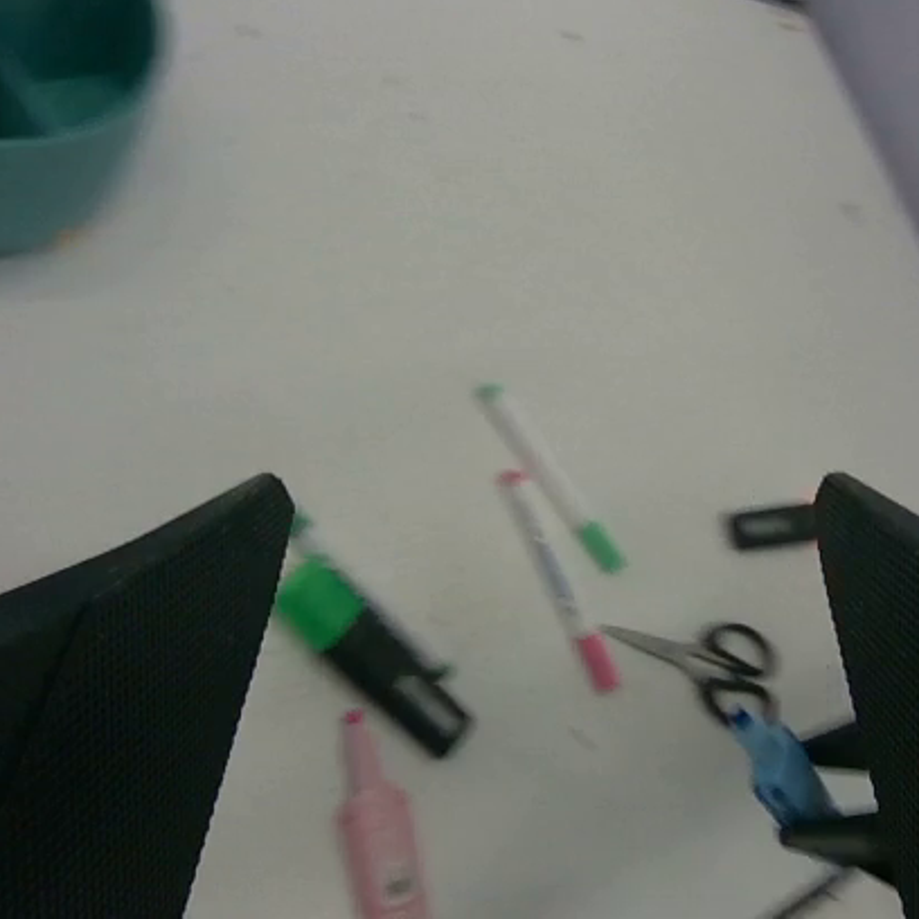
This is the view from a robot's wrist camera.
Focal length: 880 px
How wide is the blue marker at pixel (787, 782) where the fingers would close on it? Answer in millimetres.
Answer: 21 millimetres
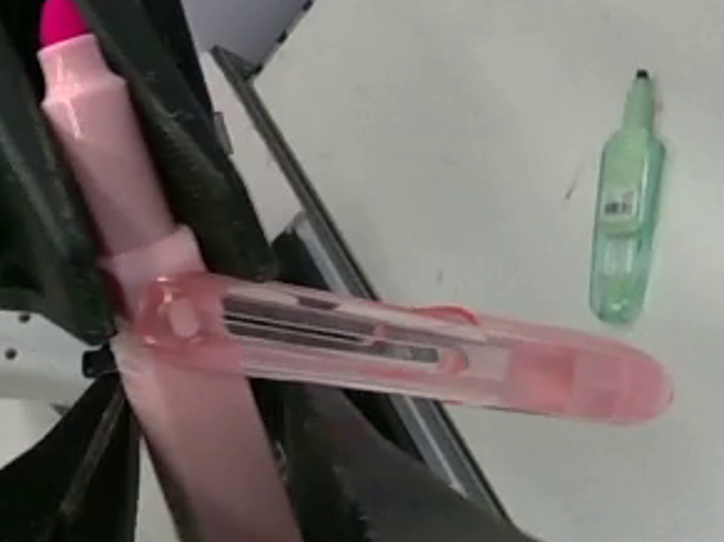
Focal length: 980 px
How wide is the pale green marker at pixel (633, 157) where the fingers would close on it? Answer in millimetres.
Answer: 25 millimetres
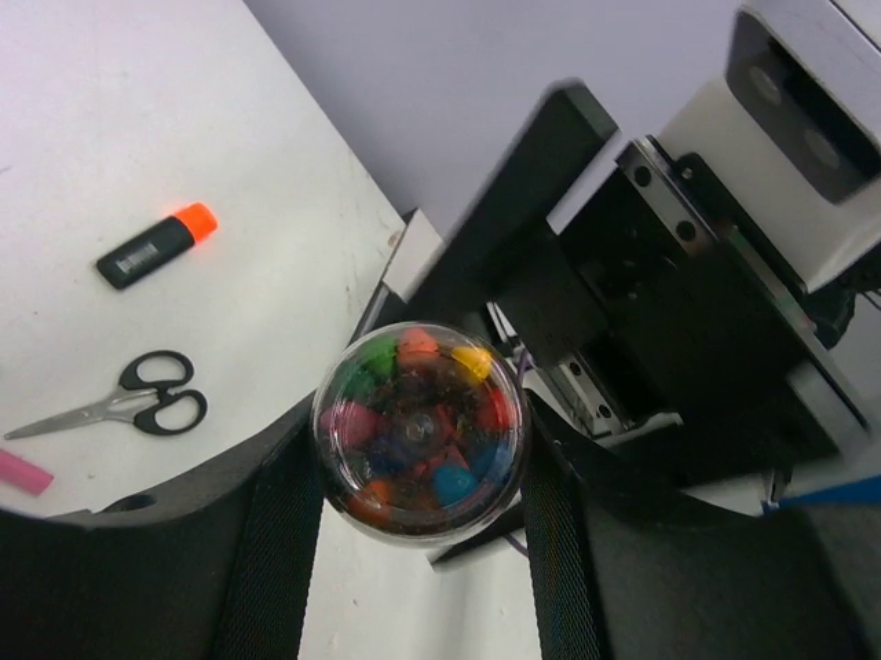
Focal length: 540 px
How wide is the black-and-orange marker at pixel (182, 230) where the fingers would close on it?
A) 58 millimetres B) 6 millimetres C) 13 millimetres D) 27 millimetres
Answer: D) 27 millimetres
